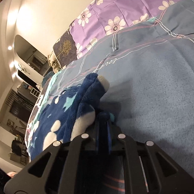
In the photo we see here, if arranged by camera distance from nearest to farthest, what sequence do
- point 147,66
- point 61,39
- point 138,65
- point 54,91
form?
point 147,66, point 138,65, point 54,91, point 61,39

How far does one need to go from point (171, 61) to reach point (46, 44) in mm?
1984

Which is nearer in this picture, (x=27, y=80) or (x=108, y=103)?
(x=108, y=103)

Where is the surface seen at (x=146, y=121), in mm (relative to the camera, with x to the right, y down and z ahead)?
(58, 29, 94)

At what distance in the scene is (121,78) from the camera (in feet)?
0.570

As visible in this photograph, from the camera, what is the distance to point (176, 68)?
85 mm

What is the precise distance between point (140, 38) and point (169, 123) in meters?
0.457

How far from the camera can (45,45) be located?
4.609 ft

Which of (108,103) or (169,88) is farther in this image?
(108,103)

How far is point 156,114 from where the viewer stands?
88 millimetres

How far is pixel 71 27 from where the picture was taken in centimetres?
94.4

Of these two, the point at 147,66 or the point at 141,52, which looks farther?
the point at 141,52

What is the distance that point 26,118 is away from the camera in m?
3.488

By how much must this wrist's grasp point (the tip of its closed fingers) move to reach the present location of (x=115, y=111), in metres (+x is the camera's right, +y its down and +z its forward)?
(0.020, -0.010, 0.007)

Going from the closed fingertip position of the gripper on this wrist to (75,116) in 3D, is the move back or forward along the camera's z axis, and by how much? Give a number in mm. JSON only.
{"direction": "back", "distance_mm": 22}

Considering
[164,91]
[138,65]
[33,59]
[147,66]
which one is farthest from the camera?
[33,59]

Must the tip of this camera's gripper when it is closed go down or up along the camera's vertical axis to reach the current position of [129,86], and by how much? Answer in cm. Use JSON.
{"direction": "up", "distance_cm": 5.1}

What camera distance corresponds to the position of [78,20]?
83.7 centimetres

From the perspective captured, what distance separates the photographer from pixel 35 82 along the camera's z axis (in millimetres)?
2922

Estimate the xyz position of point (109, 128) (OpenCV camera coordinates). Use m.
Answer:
(0.014, 0.035, 0.096)

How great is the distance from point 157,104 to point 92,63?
50.4cm

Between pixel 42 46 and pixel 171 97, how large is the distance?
2.160 meters

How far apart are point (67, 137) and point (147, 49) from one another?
23.1 centimetres

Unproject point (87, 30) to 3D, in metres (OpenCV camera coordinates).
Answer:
(-0.120, -0.757, 0.842)

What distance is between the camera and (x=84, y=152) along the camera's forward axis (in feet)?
0.218

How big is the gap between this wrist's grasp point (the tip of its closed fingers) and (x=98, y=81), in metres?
0.055
